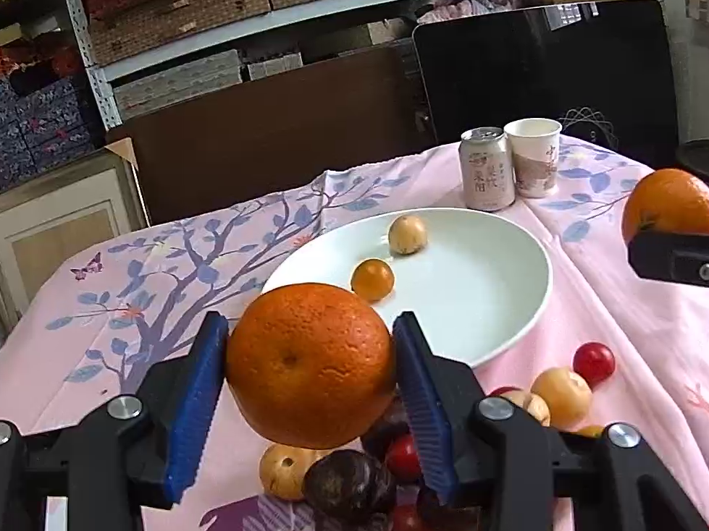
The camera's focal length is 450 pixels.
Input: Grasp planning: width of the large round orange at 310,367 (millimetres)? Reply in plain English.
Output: The real width of the large round orange at 310,367 is roughly 42 millimetres.
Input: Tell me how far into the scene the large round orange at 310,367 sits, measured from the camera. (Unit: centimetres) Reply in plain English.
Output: The distance from the camera to the large round orange at 310,367 is 9.9 centimetres.
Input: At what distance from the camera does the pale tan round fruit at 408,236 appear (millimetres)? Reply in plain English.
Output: The camera sees the pale tan round fruit at 408,236 at a depth of 445 millimetres.
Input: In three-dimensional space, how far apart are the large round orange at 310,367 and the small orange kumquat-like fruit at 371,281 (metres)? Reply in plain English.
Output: The vector from the large round orange at 310,367 to the small orange kumquat-like fruit at 371,281 has a length of 0.294 metres.
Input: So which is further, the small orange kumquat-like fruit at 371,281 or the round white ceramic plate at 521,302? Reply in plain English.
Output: Measured from the camera, the farther of the small orange kumquat-like fruit at 371,281 and the round white ceramic plate at 521,302 is the small orange kumquat-like fruit.
